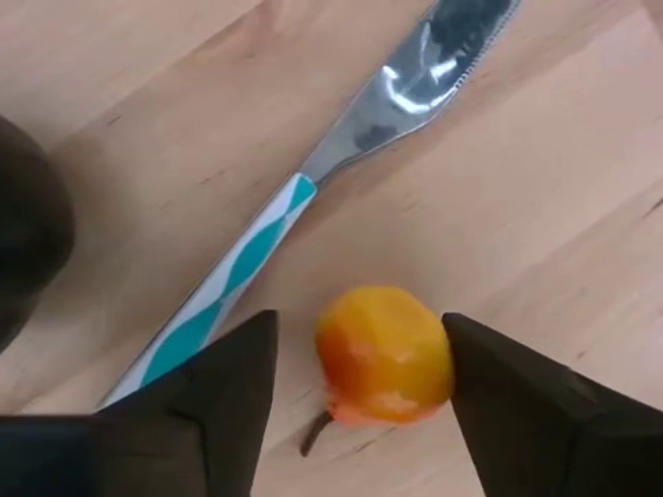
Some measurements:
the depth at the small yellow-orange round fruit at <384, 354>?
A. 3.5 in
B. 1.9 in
A.
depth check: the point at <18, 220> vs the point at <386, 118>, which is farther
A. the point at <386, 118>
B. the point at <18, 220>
A.
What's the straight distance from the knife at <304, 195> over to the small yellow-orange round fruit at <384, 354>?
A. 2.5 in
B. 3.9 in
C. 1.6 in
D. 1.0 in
C.
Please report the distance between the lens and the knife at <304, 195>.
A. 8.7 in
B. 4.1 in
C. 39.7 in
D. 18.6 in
B.
